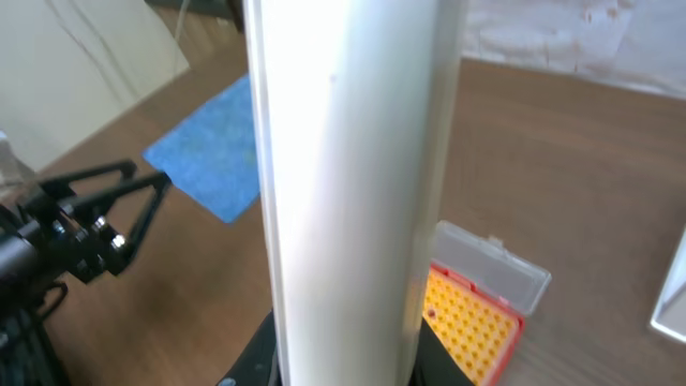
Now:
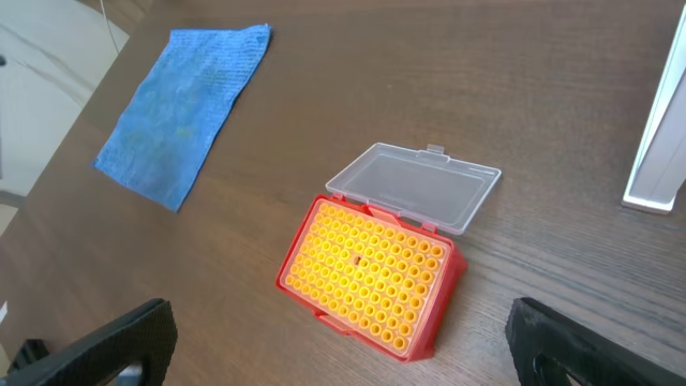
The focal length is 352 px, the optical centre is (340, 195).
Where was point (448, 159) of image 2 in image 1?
[506, 252]
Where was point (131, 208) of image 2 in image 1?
[176, 207]
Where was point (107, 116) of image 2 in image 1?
[166, 116]
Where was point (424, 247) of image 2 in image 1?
[496, 317]
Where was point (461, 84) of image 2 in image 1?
[520, 196]
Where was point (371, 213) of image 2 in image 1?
[450, 277]
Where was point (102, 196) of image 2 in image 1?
hidden
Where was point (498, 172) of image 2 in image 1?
[549, 274]
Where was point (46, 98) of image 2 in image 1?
[81, 76]
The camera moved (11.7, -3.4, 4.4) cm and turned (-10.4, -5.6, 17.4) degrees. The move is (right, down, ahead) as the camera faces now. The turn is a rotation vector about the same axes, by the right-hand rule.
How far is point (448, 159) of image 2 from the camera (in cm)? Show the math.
Same point in image 1: (506, 252)
Lens distortion: small
With the camera's turn undone = (506, 252) rotated by (10.4, 5.6, -17.4) degrees = (550, 130)
Parallax in x = 550 - 448 = 102 px
Pixels from centre = 550 - 340 = 210 px
Depth = (focal length · move right - pixels from centre · move ahead) / parallax = (352 · 11.7 - 210 · 4.4) / 102 = (4118.4 - 924) / 102 = 3194.4 / 102 = 31.3 cm
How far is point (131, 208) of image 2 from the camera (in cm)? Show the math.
Same point in image 1: (176, 207)
Lens distortion: small
With the camera's turn undone = (176, 207) rotated by (10.4, 5.6, -17.4) degrees = (217, 186)
Parallax in x = 217 - 131 = 86 px
Pixels from centre = 217 - 340 = -123 px
Depth = (focal length · move right - pixels from centre · move ahead) / parallax = (352 · 11.7 - (-123) · 4.4) / 86 = (4118.4 - (-541.2)) / 86 = 4659.6 / 86 = 54.2 cm
